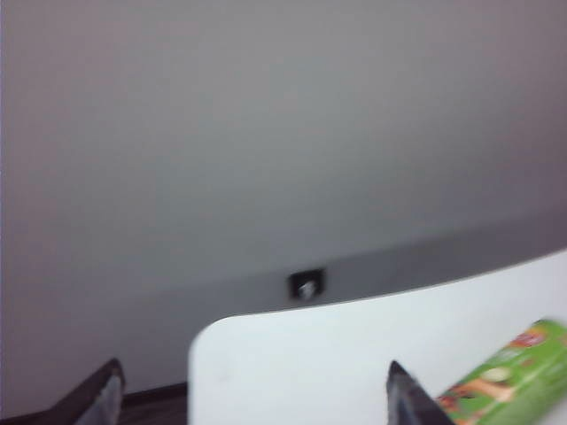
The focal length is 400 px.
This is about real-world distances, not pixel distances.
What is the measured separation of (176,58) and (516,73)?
61.9cm

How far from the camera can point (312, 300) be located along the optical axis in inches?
41.20

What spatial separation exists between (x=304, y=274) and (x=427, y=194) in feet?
1.14

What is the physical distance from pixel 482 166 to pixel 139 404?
111.6cm

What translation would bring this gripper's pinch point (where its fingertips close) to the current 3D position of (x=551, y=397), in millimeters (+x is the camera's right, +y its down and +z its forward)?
(249, 131, 275)

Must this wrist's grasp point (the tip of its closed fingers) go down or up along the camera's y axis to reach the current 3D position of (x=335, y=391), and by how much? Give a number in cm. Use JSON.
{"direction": "down", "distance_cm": 15.9}

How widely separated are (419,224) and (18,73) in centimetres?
83.5

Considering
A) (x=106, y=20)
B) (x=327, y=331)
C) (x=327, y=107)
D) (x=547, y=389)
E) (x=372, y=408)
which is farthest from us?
(x=327, y=107)

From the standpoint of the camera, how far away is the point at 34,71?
61.0 centimetres

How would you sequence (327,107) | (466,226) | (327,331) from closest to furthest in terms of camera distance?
(327,331), (327,107), (466,226)

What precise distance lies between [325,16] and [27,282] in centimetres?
78.8

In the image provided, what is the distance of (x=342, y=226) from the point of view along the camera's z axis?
91.9cm

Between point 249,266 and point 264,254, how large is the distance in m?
0.05

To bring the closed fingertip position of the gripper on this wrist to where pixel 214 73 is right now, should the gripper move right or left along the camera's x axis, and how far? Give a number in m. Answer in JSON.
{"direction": "left", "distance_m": 0.116}

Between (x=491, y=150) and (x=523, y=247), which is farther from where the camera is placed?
(x=523, y=247)

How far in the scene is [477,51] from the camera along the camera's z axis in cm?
72.4

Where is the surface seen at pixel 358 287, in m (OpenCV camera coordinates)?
(0.176, 0.193, 1.053)

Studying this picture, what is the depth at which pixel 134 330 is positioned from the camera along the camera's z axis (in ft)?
3.27

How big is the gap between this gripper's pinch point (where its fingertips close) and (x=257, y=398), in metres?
0.39

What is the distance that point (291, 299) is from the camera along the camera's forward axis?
103.6cm

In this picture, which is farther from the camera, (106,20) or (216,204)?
(216,204)

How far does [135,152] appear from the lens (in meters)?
0.72

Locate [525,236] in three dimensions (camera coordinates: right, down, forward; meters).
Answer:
(0.613, 0.061, 1.056)

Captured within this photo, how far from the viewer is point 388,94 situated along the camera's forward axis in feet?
2.44

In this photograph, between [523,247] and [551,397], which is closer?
[551,397]

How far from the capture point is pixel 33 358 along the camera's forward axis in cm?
98.7

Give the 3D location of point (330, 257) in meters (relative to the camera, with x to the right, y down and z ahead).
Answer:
(0.096, 0.106, 0.969)
